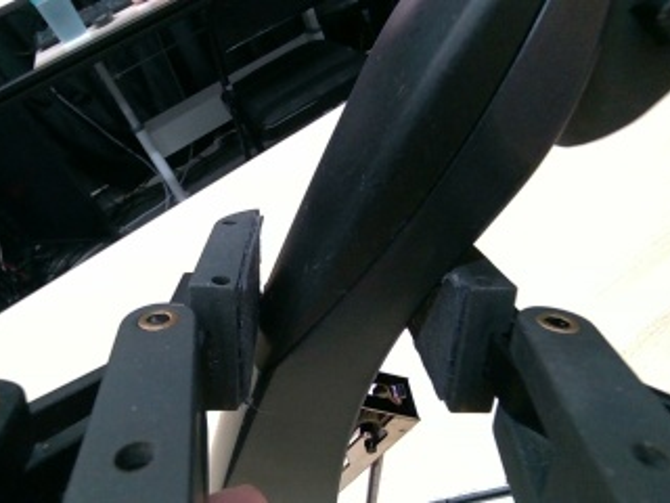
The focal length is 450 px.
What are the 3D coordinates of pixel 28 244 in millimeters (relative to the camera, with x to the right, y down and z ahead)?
(-1268, -31, 1771)

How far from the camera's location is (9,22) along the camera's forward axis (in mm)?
1512

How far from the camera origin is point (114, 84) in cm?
143.4

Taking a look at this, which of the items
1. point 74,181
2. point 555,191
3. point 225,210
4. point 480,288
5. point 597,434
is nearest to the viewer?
point 597,434

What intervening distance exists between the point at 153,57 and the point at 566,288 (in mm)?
1889

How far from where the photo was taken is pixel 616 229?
298mm

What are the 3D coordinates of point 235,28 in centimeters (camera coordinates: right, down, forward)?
(-23.5, -52.8, 105.1)

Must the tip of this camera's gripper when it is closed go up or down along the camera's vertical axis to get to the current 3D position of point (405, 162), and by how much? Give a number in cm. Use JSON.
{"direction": "up", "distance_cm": 2.0}

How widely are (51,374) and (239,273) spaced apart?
365 millimetres

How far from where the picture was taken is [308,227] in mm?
85

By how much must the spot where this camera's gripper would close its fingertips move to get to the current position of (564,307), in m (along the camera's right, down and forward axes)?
(0.128, 0.025, 0.155)

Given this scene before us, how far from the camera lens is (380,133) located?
0.240 ft

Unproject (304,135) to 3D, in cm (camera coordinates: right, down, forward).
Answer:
(-3.7, -13.8, 53.5)

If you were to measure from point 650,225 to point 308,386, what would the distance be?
0.936 feet

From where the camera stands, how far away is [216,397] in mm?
81

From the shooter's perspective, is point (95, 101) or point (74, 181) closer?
point (74, 181)

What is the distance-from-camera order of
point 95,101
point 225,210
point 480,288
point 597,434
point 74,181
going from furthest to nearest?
1. point 95,101
2. point 74,181
3. point 225,210
4. point 480,288
5. point 597,434

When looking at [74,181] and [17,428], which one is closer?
[17,428]

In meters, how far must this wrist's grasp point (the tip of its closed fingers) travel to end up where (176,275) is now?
0.326

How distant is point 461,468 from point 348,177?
0.191 metres

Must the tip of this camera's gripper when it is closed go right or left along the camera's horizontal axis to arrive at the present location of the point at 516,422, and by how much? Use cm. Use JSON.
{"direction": "right", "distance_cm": 2.6}

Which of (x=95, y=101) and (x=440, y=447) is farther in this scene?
(x=95, y=101)

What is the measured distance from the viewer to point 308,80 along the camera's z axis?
1263 mm

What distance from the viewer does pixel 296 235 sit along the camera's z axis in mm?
88

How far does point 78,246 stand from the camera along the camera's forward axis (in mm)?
1683

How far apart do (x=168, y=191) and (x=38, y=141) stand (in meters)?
0.564

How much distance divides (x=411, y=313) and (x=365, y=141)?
33 millimetres
